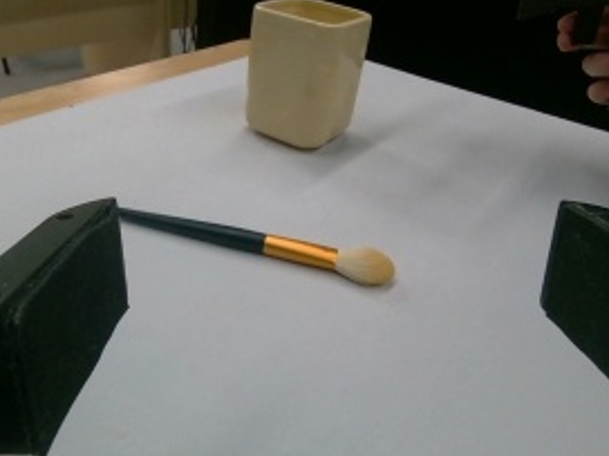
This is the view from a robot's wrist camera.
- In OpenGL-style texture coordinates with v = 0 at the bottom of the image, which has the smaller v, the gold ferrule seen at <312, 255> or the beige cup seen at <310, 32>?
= the gold ferrule
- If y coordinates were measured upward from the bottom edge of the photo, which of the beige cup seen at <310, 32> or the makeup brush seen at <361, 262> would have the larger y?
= the beige cup
